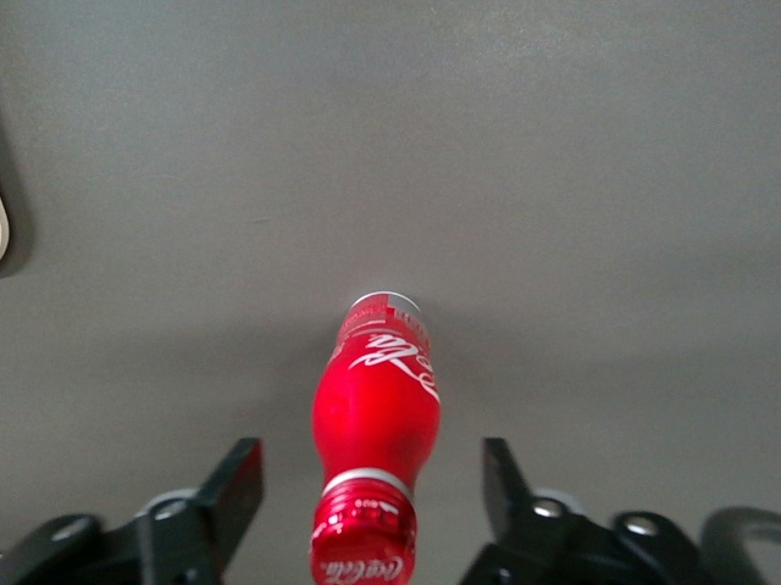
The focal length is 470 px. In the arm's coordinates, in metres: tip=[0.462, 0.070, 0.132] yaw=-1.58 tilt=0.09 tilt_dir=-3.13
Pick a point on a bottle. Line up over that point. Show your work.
Bottle: at (375, 411)
Going straight down, the gripper lands at: (366, 454)
Error right in the picture ≈ 0.004 m
Error up in the picture ≈ 0.020 m
Picture right, in the arm's axes = (cos(yaw), sin(yaw)) = (cos(-1.58), sin(-1.58)) = (-0.009, -1.000)
Picture up, in the arm's axes = (-sin(yaw), cos(yaw)) = (1.000, -0.009)
Move = error right × picture right + error up × picture up = 0.004 × (-0.009, -1.000) + 0.020 × (1.000, -0.009) = (0.020, -0.004) m
Target = tip + move = (0.462, 0.070) + (0.020, -0.004) = (0.482, 0.066) m
Distance to move = √(0.020² + (-0.004)²) = 0.02040 m
Lined up already (within 0.02 m)? 0.02040 ≥ 0.02, so no
